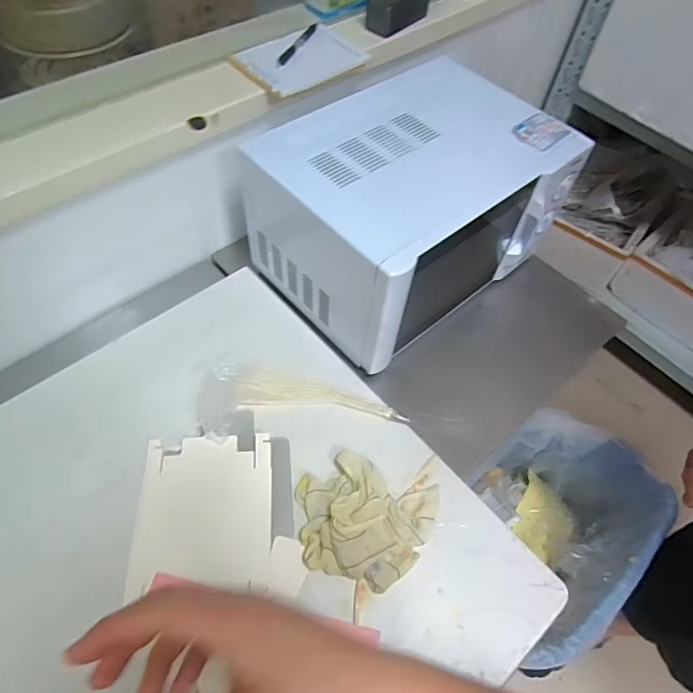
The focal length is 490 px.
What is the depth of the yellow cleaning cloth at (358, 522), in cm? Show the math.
Edge pixels: (295, 499), (439, 499)
Actual size across the view ≈ 18.8 cm
Apparent size = 439 - 295 = 144 px
Depth = focal length × actual size / apparent size = 490 × 18.8 / 144 = 64.0 cm
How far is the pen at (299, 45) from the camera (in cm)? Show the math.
Edge pixels: (318, 24), (277, 65)
Actual size across the view ≈ 9.6 cm
Apparent size = √((318 - 277)² + (65 - 24)²) = 58 px
Depth = focal length × actual size / apparent size = 490 × 9.6 / 58 = 81.1 cm
